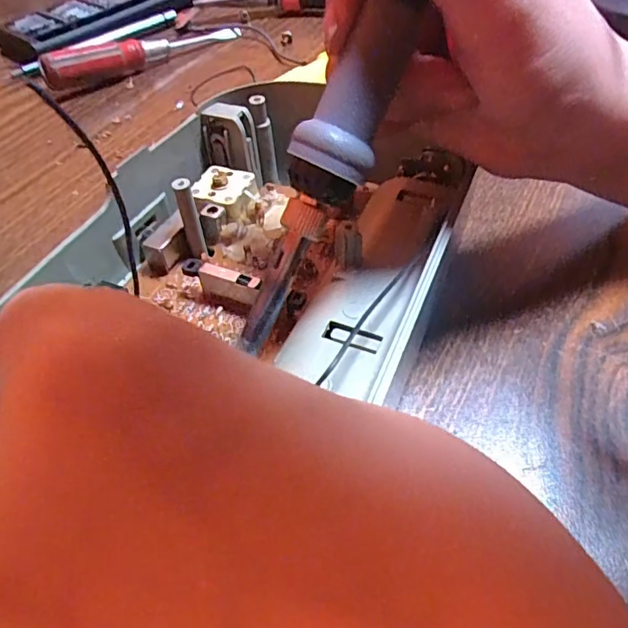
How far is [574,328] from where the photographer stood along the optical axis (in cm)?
20.3

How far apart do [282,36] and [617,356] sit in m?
0.32

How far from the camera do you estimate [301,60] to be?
0.36 metres

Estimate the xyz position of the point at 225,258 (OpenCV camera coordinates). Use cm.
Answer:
(-3.4, -2.1, 20.4)

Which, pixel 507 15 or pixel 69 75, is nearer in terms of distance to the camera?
pixel 507 15

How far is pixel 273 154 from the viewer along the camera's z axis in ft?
0.78

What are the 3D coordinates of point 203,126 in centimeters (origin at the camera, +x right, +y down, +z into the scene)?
(-4.6, -7.8, 21.8)

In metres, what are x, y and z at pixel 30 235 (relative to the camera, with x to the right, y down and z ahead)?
(-0.134, -0.037, 0.249)

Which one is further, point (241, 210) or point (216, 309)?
point (241, 210)

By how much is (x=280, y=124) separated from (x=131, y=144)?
11.1 centimetres

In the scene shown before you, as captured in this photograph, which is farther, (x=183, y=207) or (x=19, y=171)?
(x=19, y=171)

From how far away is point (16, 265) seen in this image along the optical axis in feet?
0.77

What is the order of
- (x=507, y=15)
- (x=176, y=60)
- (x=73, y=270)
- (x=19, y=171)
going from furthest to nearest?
1. (x=176, y=60)
2. (x=19, y=171)
3. (x=73, y=270)
4. (x=507, y=15)

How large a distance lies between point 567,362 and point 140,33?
371 millimetres

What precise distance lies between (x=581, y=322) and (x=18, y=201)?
26.8 centimetres

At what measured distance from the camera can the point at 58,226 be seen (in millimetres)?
252

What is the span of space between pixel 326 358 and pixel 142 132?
0.22 m

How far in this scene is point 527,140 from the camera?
0.516 feet

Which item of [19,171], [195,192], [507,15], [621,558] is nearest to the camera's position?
[507,15]

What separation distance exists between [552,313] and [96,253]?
6.88 inches

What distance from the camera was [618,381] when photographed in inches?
7.35

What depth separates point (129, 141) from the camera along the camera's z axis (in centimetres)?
30.1

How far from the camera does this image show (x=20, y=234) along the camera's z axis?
0.818ft
